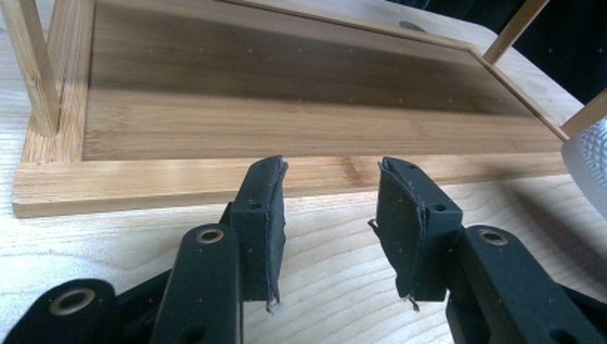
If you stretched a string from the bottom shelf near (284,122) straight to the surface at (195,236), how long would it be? Looks like 0.141 m.
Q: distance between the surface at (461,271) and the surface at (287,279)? My estimate is 0.084 m.
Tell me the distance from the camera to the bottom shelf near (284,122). I'd say 0.204 m.
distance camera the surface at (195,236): About 0.072 m.
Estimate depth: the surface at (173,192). It's about 0.138 m away.
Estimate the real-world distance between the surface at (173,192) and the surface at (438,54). Estimated: 0.363 m.
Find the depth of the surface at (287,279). The camera is 0.140 m from the surface at (287,279).
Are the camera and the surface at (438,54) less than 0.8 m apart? Yes.
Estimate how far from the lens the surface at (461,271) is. That's 0.071 m.
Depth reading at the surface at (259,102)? Looks like 0.210 m.
